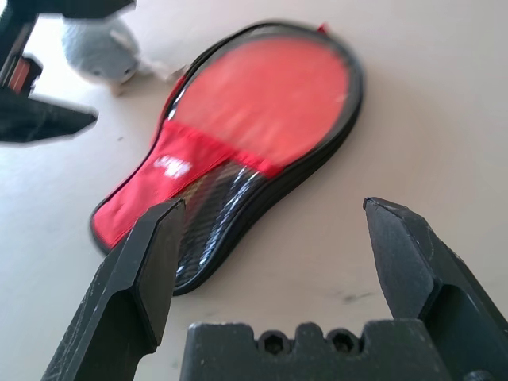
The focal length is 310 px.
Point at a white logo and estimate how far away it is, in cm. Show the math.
Location: (175, 167)
Edges: (168, 176), (175, 158)
Apparent size = √((175 − 168)² + (176 − 158)²) = 19 px
True size ≈ 1.7 cm
Distance = focal length × true size ÷ apparent size = 310 × 1.7 ÷ 19 = 27.7 cm
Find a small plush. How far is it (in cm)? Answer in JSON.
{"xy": [101, 48], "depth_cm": 31.6}
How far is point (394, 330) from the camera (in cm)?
6.0
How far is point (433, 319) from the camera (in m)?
0.08
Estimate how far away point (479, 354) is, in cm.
6.5
